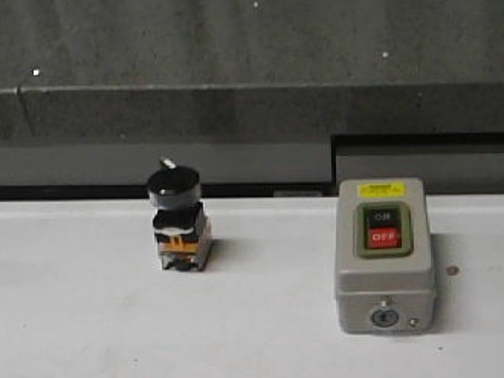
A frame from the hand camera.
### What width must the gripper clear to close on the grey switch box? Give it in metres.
0.055 m

